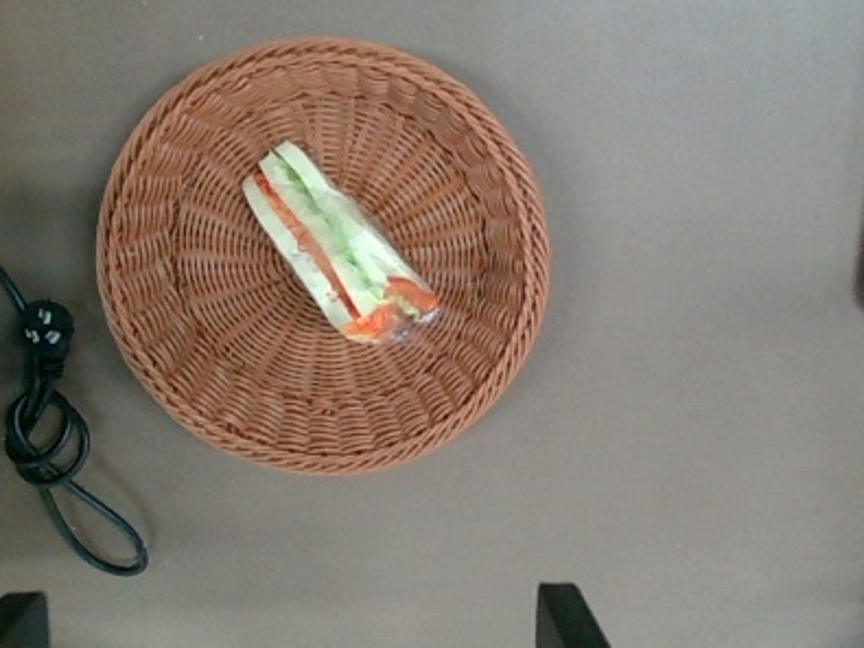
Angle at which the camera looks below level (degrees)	73 degrees
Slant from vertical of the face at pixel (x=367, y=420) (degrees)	50 degrees
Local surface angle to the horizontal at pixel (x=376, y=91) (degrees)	44 degrees
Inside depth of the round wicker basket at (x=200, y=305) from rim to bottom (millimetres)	41mm
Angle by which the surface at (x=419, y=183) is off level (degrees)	2 degrees
